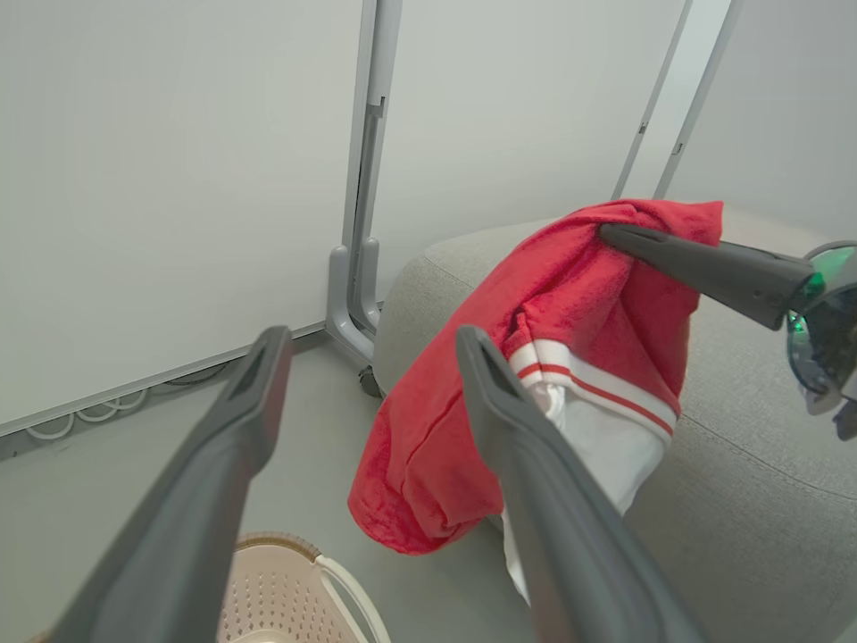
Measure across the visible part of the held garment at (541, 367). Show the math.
True span: about 12.1 cm
Opposite edges: (463, 303), (658, 462)
Span in pixels = sqrt((658 - 463)^2 + (462 - 303)^2) = 252 px
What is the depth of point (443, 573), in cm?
55.7
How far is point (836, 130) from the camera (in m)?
1.014
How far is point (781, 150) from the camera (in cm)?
112.2
